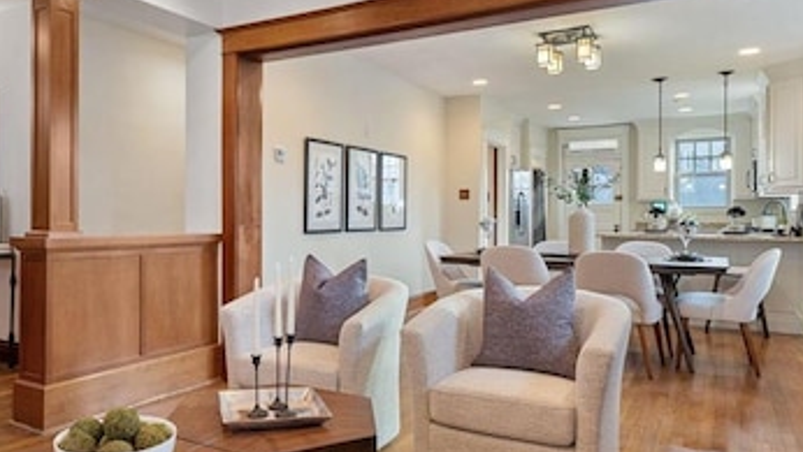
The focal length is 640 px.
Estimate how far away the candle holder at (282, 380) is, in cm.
215.6
